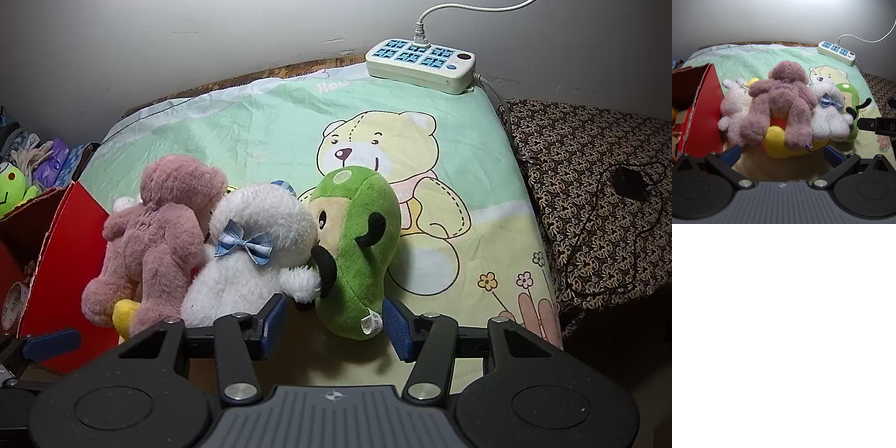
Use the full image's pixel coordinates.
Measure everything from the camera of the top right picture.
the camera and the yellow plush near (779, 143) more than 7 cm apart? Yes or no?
Yes.
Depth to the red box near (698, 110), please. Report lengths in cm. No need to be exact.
15 cm.
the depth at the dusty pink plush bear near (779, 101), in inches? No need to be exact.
7 in.
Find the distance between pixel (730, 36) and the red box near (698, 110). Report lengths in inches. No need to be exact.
21 in.
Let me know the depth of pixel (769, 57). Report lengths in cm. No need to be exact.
44 cm.
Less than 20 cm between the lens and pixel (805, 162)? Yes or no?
No.
